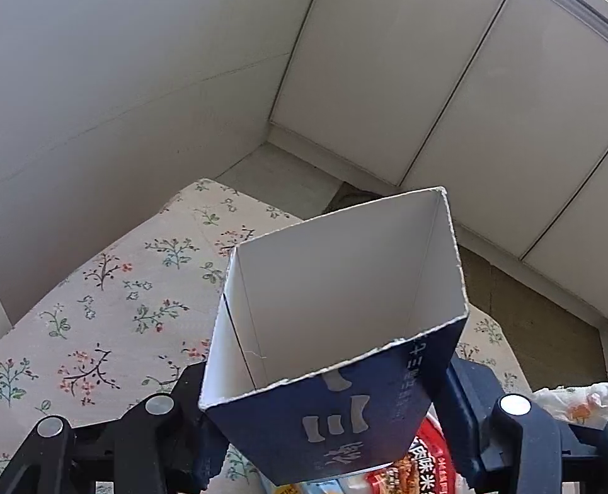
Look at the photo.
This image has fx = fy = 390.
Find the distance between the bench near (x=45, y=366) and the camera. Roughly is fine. Close to 0.26 meters.
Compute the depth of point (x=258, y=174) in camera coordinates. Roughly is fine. It's 1.00 meters away.
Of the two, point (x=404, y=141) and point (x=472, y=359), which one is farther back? Point (x=404, y=141) is the more distant one.
